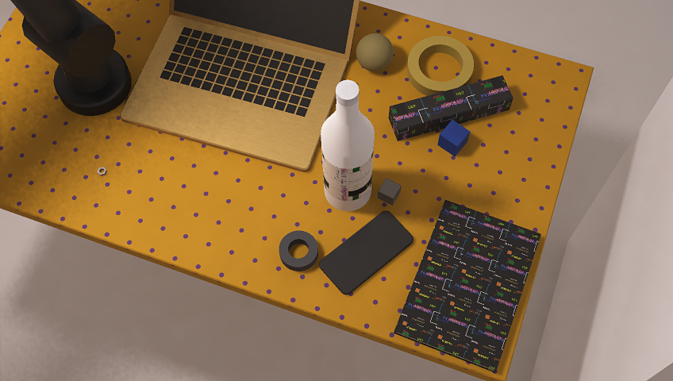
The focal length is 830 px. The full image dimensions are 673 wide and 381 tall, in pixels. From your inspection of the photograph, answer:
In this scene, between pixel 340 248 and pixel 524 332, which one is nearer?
pixel 340 248

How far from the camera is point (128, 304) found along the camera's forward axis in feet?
6.655

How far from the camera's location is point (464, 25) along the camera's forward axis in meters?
2.370

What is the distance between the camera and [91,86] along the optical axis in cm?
137.6

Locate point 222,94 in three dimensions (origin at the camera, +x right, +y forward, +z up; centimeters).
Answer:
(-19.3, 141.2, 16.4)

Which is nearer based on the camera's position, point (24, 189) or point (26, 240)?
point (24, 189)

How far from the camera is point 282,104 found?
1402 mm

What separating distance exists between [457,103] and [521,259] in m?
0.278

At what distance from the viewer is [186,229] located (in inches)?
51.97

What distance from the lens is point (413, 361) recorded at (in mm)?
1958

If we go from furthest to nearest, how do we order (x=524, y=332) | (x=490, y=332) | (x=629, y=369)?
(x=524, y=332) > (x=490, y=332) > (x=629, y=369)

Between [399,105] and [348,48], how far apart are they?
14.7 cm

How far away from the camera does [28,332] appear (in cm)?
200.1

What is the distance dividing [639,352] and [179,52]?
88.8cm

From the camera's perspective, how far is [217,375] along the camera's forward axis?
195.0cm

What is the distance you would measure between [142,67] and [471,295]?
0.687 metres

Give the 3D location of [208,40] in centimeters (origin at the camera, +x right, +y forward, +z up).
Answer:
(-22.5, 146.1, 26.4)
